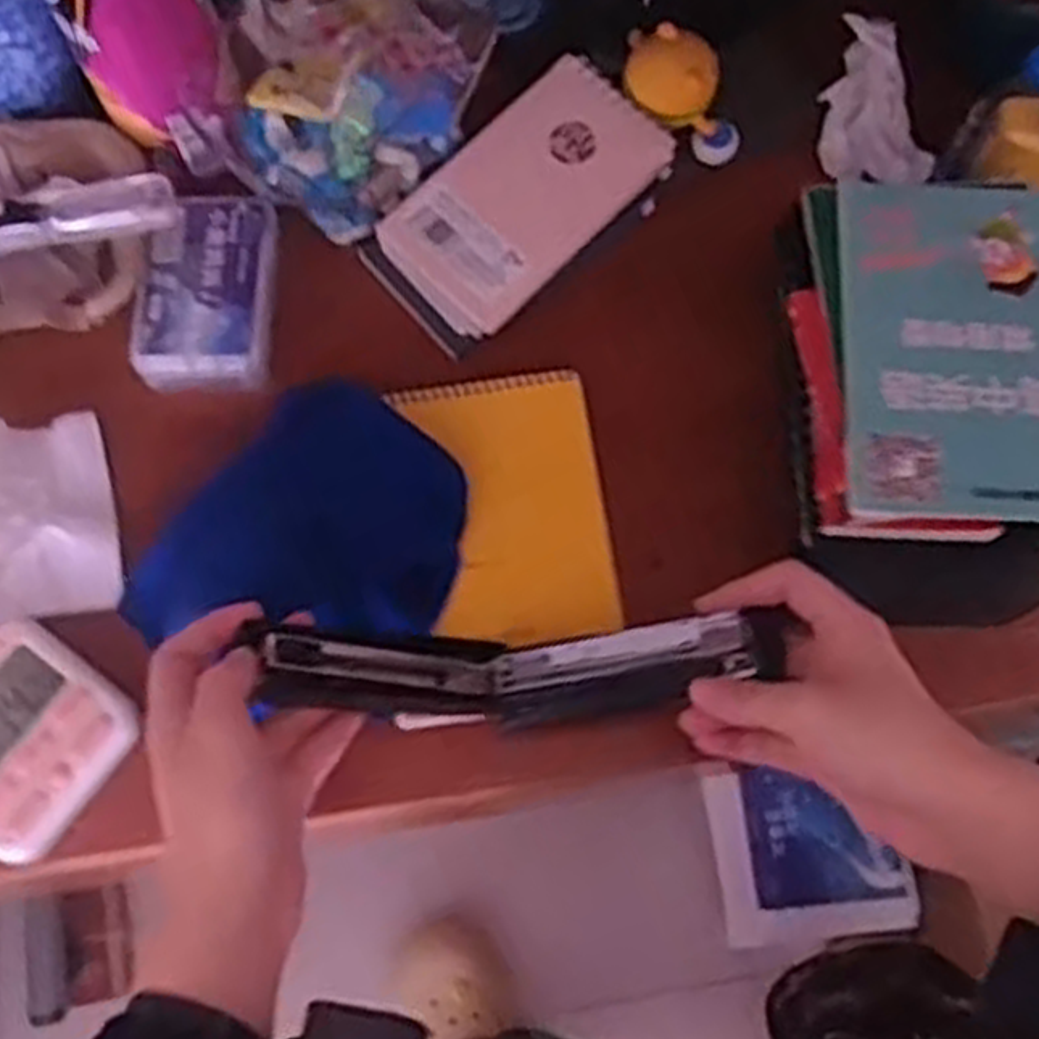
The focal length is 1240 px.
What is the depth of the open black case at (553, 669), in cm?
50.2
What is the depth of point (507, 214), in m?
0.591
